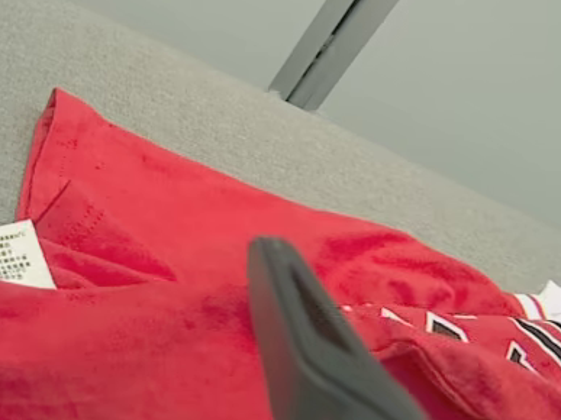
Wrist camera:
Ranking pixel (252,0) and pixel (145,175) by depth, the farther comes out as pixel (252,0).
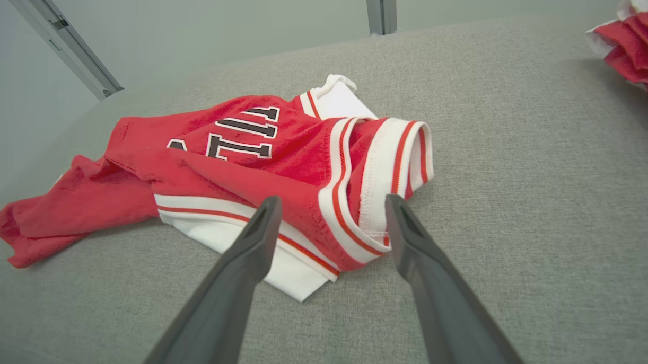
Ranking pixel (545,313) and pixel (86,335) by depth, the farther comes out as pixel (86,335).
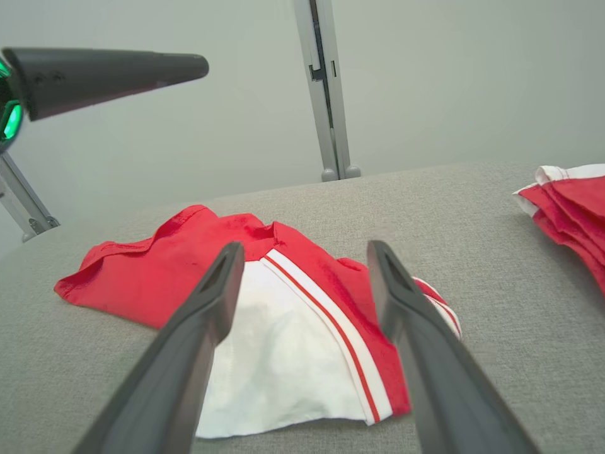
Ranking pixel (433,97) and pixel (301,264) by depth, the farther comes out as pixel (433,97).
